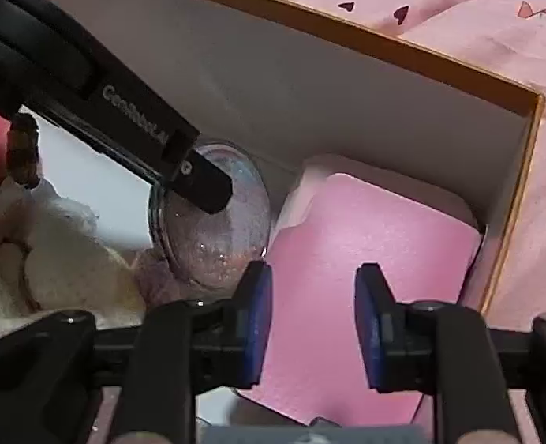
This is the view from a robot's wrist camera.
From where this photo was taken, how far away is the compact at pixel (215, 227)? Use centimeters. Answer in JSON. Answer: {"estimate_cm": 24.2}
Estimate depth: the point at (487, 299). Use centimeters. Answer in JSON. Answer: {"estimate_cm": 16.6}
Work out whether the point at (353, 63) or the point at (207, 327) is the more distant one. Answer in JSON. Answer: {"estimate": "point at (353, 63)"}
Compare the point at (369, 184) with the point at (204, 82): which one is closer to the camera? Answer in JSON. Answer: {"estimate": "point at (369, 184)"}
Can you tell how far the point at (307, 194) is from the camera? Use centimeters. Answer in JSON. Answer: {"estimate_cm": 27.3}
Guess how far the point at (541, 280) is from the lens. Use centimeters. Answer in JSON. Answer: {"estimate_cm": 24.6}
